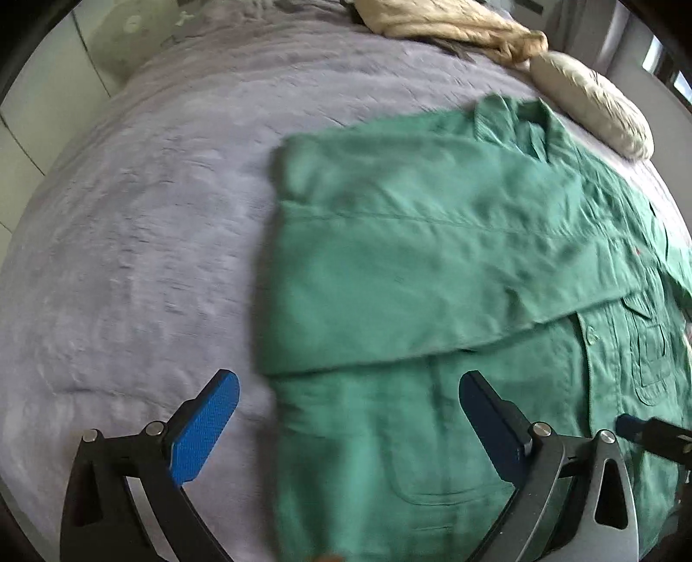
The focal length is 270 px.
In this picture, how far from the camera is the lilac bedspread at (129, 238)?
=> 0.183 m
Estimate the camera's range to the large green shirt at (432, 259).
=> 0.162 m
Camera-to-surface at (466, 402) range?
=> 0.096 m
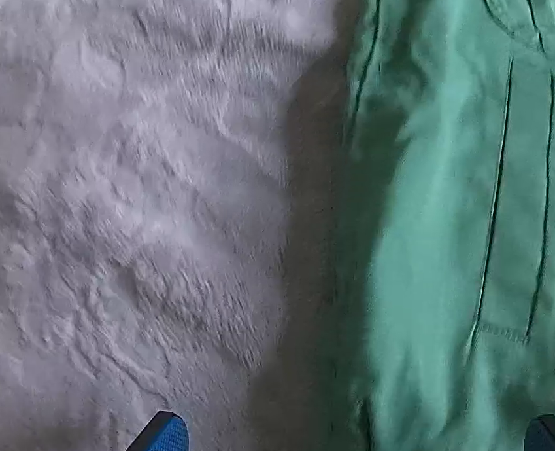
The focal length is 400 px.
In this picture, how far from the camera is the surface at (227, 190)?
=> 0.140 m
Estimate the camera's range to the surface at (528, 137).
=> 0.154 m
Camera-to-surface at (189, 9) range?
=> 0.158 m
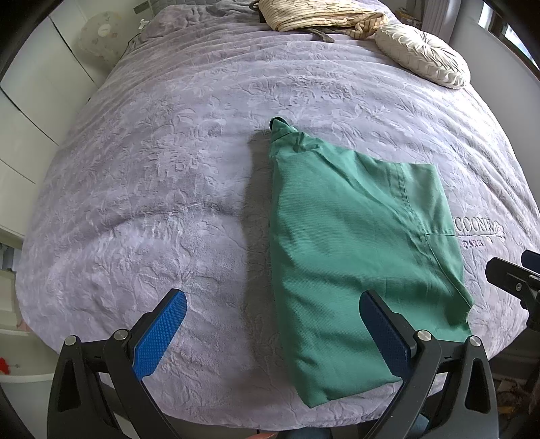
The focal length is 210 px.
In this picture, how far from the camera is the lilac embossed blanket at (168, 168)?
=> 0.326 m
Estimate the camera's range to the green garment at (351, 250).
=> 0.214 m
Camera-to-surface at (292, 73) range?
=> 0.388 m
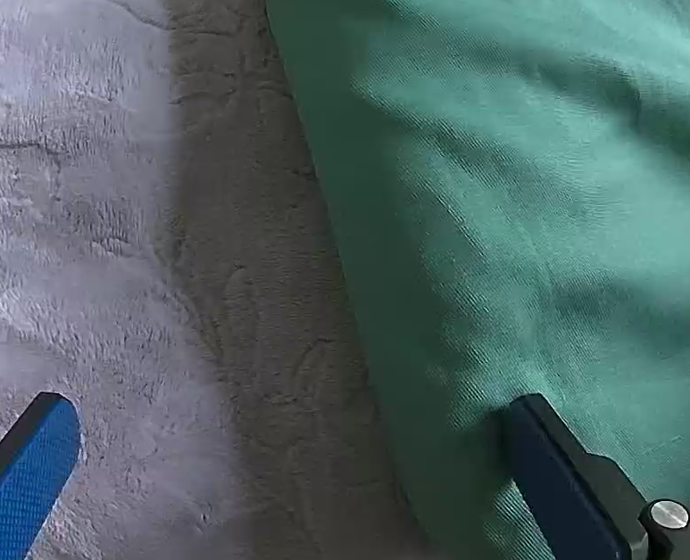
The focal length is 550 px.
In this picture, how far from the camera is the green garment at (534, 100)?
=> 0.130 m
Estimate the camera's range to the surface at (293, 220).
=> 0.164 m
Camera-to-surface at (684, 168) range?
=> 0.141 m
